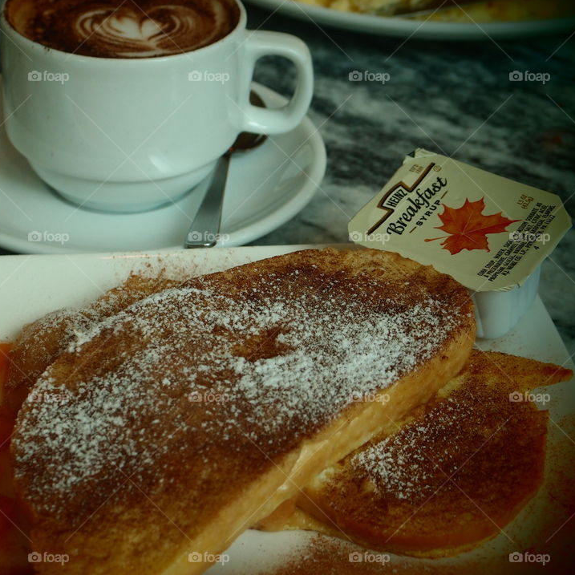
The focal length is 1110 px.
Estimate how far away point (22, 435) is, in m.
0.28
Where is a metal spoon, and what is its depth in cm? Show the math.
Pixel: (216, 190)
Opposite edges: (194, 246), (260, 97)
Size in pixels = sqrt((260 - 194)^2 + (246 - 97)^2) = 163 px
Actual size: about 5.5 cm
Depth = focal length * actual size / size in pixels = 1110 * 5.5 / 163 = 37.5 cm
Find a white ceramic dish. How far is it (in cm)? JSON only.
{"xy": [55, 224], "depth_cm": 37.8}
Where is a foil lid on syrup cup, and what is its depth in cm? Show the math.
Pixel: (467, 232)
Opposite edges: (382, 190), (539, 265)
Size in pixels = sqrt((539 - 382)^2 + (265 - 190)^2) = 174 px
Actual size: about 5.3 cm
Depth = focal length * actual size / size in pixels = 1110 * 5.3 / 174 = 33.8 cm
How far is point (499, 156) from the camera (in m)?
0.44
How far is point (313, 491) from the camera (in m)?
0.29
